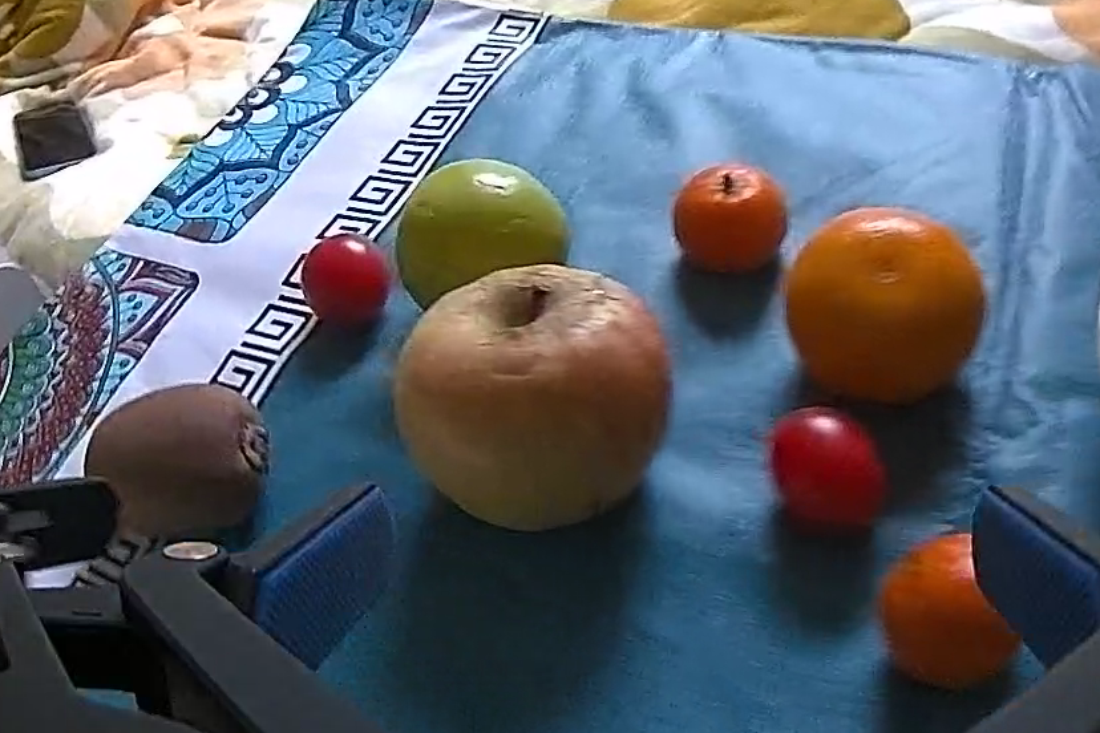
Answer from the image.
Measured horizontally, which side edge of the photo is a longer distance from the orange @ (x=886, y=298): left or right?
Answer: left
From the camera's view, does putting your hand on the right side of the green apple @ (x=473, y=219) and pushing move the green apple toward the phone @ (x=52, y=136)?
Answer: yes
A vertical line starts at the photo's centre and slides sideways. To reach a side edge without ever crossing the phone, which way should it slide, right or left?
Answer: right
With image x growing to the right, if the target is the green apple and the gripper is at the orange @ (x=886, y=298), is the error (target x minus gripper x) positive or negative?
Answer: negative
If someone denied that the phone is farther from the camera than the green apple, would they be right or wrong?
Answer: wrong
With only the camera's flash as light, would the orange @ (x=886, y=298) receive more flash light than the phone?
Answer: yes
